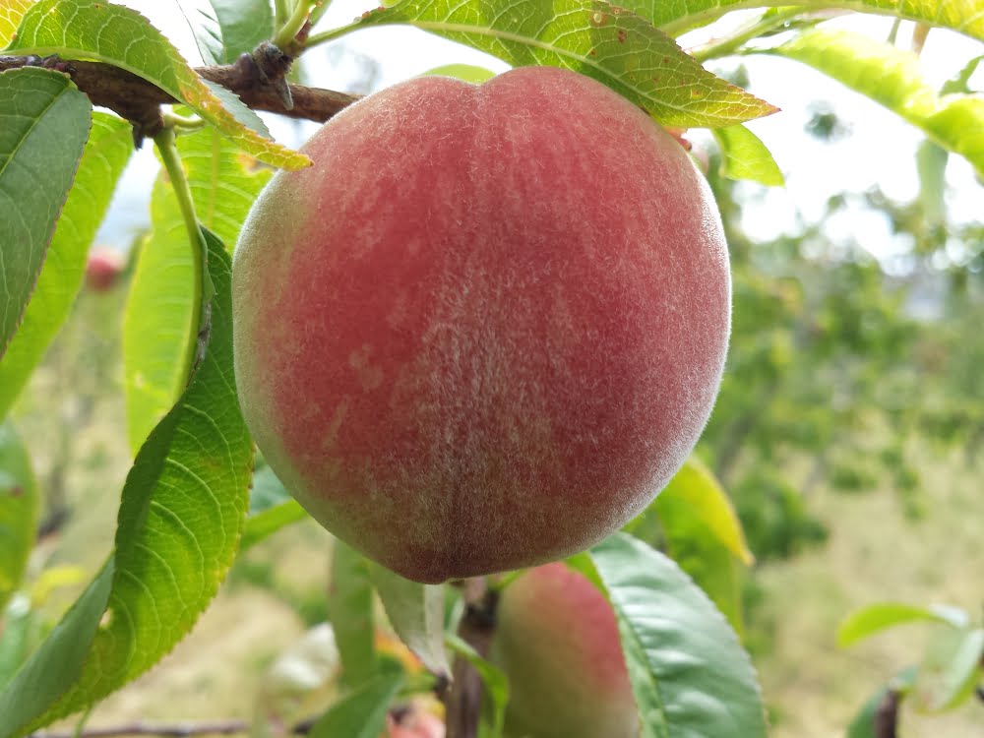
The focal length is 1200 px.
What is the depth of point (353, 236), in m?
0.158
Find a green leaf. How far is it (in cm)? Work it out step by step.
Position in the image: (176, 270)
Opposite edges: (132, 447), (220, 137)
Size in the image = sqrt((220 - 132)^2 + (447 - 137)^2) = 322 px
Physical size: about 6.3 cm
Distance from the camera = focal length * physical size / size in the image = 1200 * 6.3 / 322 = 23.5 cm
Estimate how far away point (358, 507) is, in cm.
16.0
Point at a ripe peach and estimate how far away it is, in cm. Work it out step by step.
Position in the image: (480, 319)
Opposite edges: (323, 523), (642, 114)
Size in the image = sqrt((642 - 323)^2 + (523 - 114)^2) = 519 px
Physical size: about 6.9 cm
Distance from the camera = focal length * physical size / size in the image = 1200 * 6.9 / 519 = 16.0 cm
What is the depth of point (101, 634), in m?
0.187
